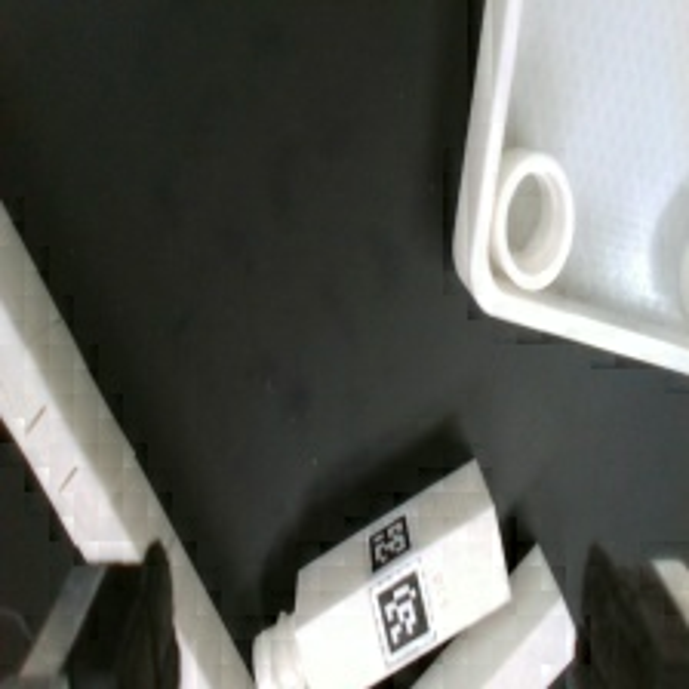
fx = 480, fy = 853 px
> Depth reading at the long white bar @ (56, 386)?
21.6 centimeters
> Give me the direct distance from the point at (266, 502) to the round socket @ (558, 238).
16.0 centimeters
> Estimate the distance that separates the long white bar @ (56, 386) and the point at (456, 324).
18.7 centimeters
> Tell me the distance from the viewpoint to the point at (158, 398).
24.5 centimeters
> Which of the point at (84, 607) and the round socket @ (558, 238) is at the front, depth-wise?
the point at (84, 607)
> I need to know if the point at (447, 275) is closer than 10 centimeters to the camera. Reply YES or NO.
NO
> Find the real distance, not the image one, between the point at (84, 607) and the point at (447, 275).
19.4 centimeters
